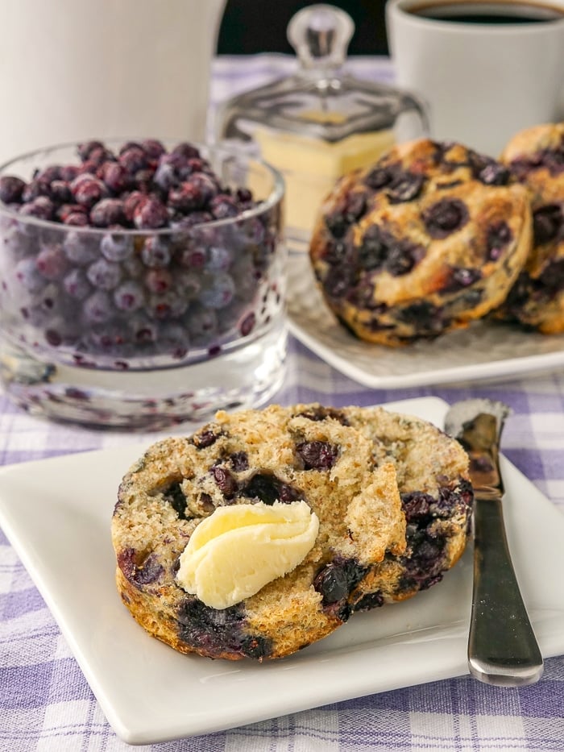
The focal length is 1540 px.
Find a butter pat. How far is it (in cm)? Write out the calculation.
Location: (246, 550)
Opposite edges: (178, 583), (315, 514)
Span in pixels = √((315 − 178)² + (583 − 514)²) = 153 px
Actual span ≈ 3.8 cm
Depth = focal length × actual span ÷ span in pixels = 1540 × 3.8 ÷ 153 = 38.2 cm
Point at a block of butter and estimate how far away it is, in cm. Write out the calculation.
Location: (317, 168)
Opposite edges: (286, 182), (392, 130)
Span in pixels = √((392 − 286)² + (182 − 130)²) = 118 px
Actual span ≈ 5.3 cm
Depth = focal length × actual span ÷ span in pixels = 1540 × 5.3 ÷ 118 = 69.2 cm
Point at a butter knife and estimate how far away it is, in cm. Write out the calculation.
Location: (491, 556)
Opposite edges: (476, 399), (508, 684)
Span in pixels = √((508 − 476)² + (684 − 399)²) = 287 px
Actual span ≈ 7.6 cm
Depth = focal length × actual span ÷ span in pixels = 1540 × 7.6 ÷ 287 = 40.8 cm
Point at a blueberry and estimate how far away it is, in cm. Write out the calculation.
Location: (270, 489)
Opposite edges: (244, 484), (303, 495)
Span in pixels = √((303 − 244)² + (495 − 484)²) = 60 px
Actual span ≈ 1.6 cm
Depth = focal length × actual span ÷ span in pixels = 1540 × 1.6 ÷ 60 = 41.1 cm
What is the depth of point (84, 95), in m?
0.645
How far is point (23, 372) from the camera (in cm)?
53.5
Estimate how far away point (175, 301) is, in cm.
50.9
